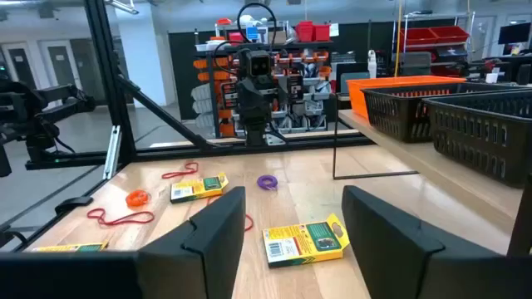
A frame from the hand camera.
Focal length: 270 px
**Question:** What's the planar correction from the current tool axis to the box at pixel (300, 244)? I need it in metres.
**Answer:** It's 0.033 metres right and 0.187 metres down.

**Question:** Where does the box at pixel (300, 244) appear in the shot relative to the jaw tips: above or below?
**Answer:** In the shot, the box at pixel (300, 244) is below the jaw tips.

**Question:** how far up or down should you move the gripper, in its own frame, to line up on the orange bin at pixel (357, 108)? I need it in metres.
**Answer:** Go 0.039 metres down.

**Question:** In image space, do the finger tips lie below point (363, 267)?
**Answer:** No.

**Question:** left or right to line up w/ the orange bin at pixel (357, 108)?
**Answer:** Right!

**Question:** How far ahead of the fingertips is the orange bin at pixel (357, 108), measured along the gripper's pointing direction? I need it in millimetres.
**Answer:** 369 millimetres from the fingertips.

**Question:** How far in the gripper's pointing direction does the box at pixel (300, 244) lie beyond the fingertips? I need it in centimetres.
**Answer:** I'd say 19.7 centimetres.

